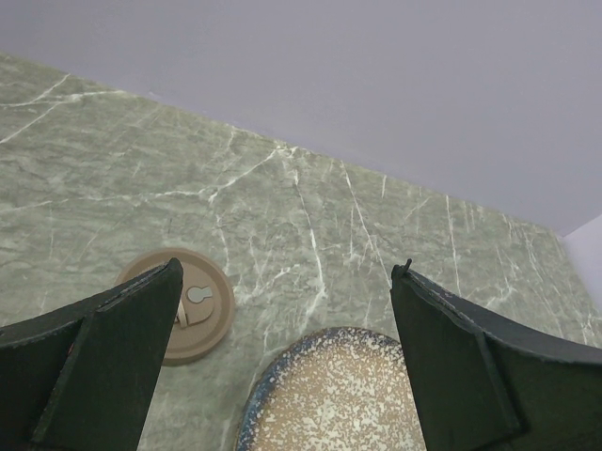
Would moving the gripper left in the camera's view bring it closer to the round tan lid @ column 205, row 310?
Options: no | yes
yes
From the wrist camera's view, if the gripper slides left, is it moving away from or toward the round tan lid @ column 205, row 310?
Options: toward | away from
toward
